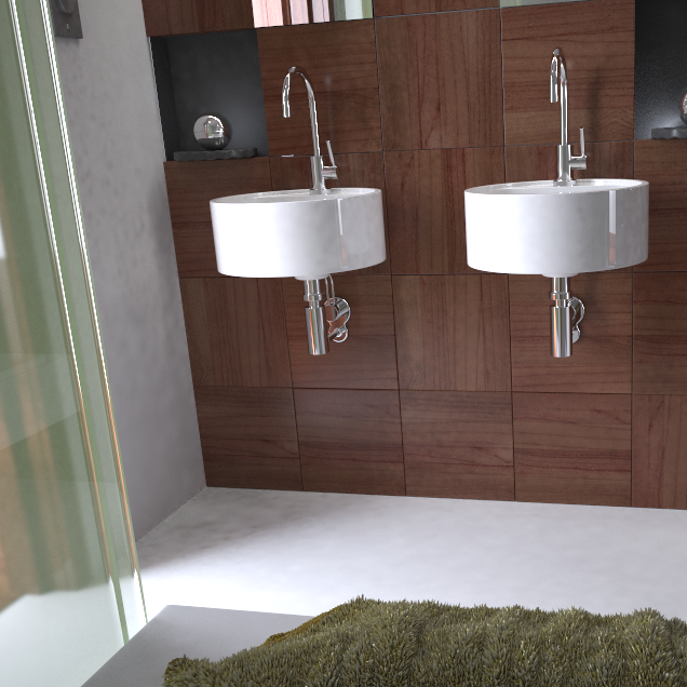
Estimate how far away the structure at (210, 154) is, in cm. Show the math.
Edges: (173, 156), (258, 152)
Real size ≈ 22.6 cm
Size in the image = √((258 - 173)² + (156 - 152)²) = 85 px
Focal length ≈ 960 px
Distance from the camera = focal length · real size / size in the image = 960 · 22.6 / 85 = 255.2 cm
